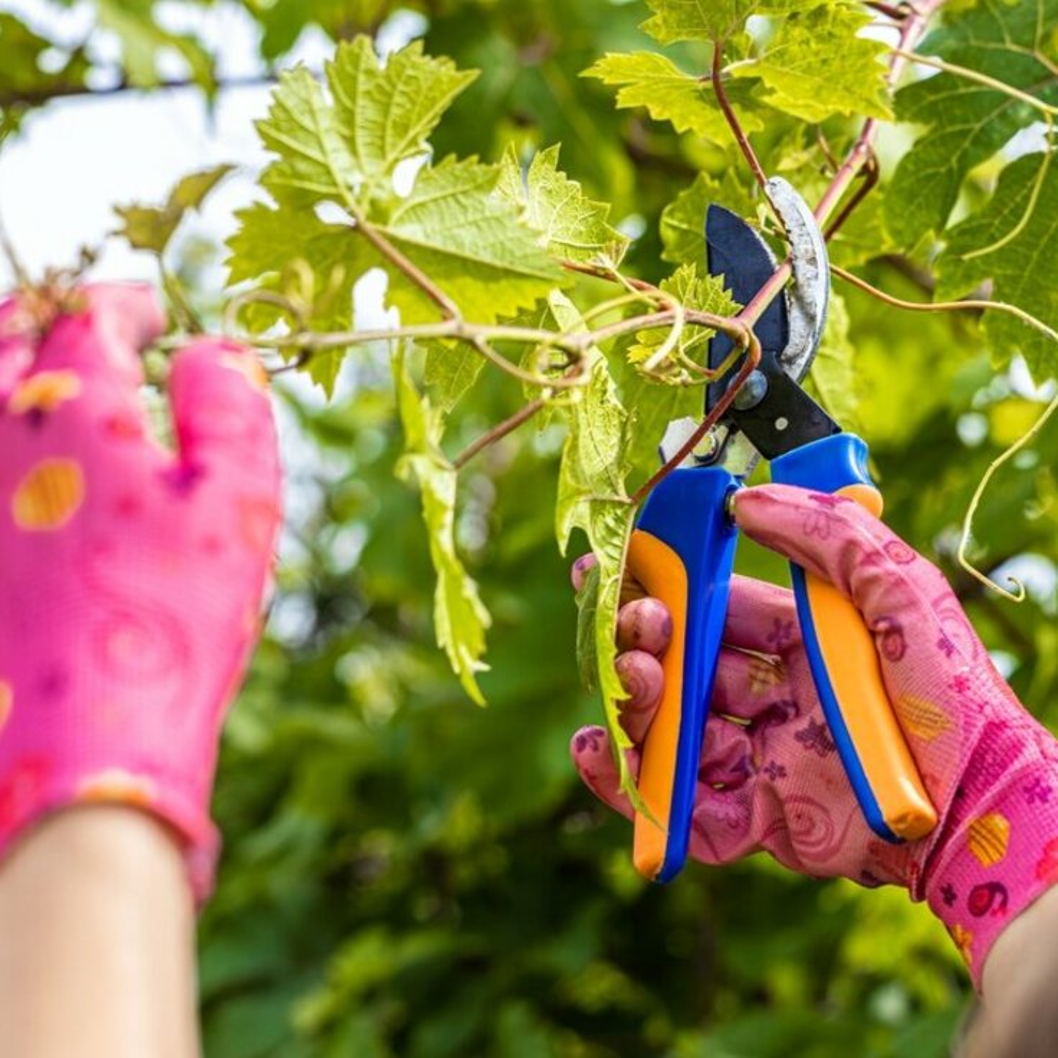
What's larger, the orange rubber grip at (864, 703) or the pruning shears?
The pruning shears.
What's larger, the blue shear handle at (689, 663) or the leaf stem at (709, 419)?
The blue shear handle.
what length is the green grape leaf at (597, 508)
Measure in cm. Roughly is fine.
Roughly 14 cm.
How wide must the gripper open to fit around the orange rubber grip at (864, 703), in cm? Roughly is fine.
Roughly 2 cm.
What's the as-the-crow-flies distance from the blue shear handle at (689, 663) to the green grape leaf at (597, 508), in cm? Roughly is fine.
Roughly 6 cm.
